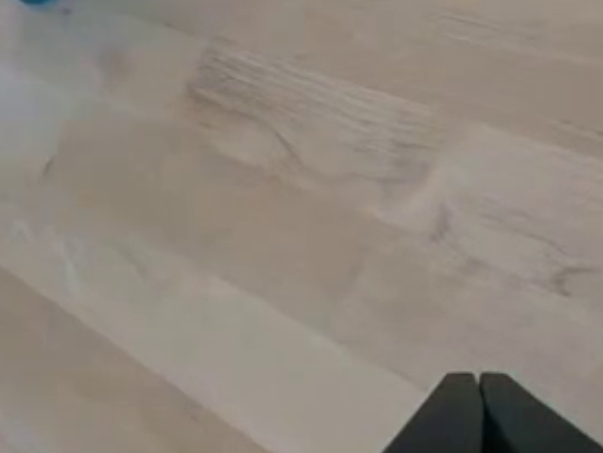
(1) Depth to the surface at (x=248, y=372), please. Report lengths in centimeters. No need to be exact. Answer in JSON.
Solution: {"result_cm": 28}
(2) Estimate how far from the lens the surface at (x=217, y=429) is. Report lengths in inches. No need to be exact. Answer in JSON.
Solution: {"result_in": 11}
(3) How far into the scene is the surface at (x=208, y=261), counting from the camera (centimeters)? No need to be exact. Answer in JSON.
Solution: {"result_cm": 31}
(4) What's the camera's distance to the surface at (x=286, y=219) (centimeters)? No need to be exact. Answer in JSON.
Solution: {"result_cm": 29}
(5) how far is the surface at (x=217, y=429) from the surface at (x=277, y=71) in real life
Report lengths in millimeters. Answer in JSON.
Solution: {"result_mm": 153}
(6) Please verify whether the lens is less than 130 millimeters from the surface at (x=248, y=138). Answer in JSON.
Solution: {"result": false}
